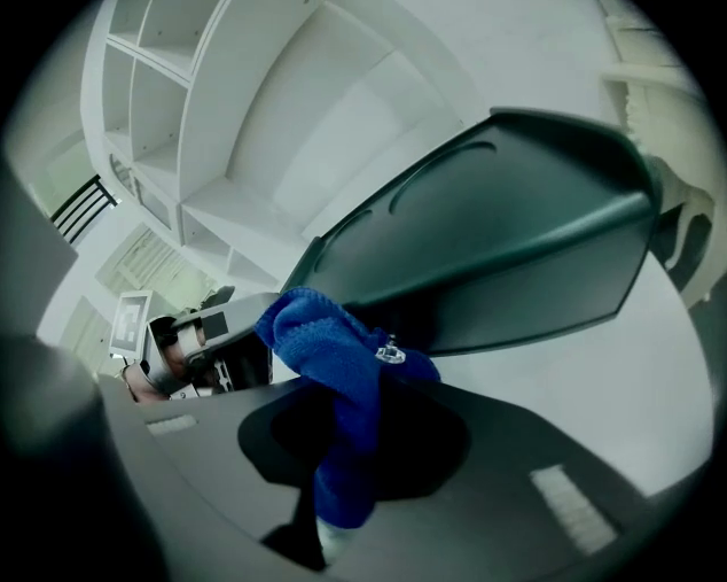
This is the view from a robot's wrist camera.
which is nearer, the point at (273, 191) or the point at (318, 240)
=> The point at (318, 240).
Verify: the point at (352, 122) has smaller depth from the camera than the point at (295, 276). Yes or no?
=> No.
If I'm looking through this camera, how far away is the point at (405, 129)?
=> 346 millimetres.
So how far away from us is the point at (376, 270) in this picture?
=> 98 millimetres.
